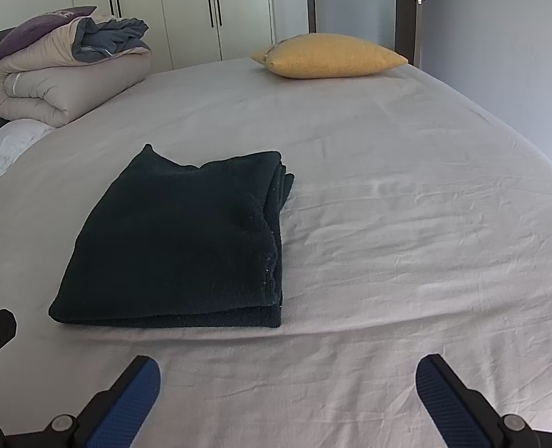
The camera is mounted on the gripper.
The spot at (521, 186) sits 350 millimetres from the camera.
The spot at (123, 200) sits 329 millimetres from the camera.
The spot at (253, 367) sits 204 millimetres from the camera.
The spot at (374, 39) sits 3303 millimetres from the camera.
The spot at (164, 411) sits 180 millimetres from the camera.
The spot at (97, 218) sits 308 millimetres from the camera.
